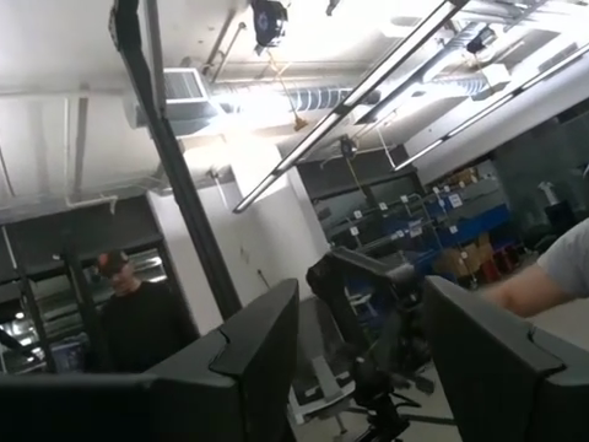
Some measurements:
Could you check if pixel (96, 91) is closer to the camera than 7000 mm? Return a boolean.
true

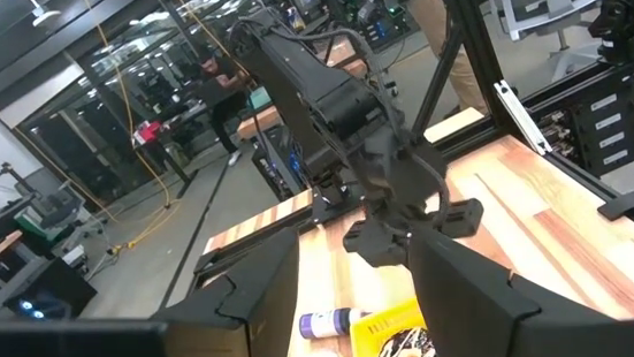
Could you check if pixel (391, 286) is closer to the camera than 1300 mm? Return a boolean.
true

